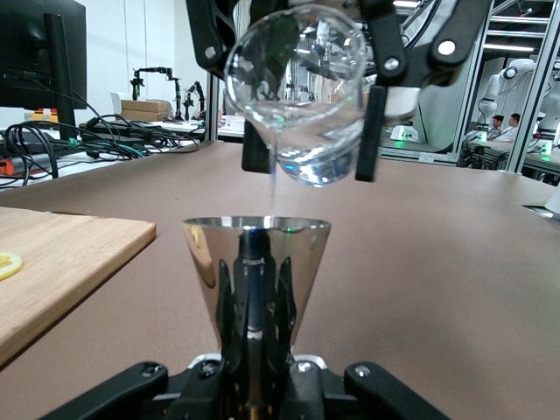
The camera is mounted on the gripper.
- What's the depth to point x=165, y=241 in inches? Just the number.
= 15
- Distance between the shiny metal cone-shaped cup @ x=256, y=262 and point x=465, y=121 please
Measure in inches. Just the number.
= 84
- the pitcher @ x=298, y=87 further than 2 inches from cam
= Yes.
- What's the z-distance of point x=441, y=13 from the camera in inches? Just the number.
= 6
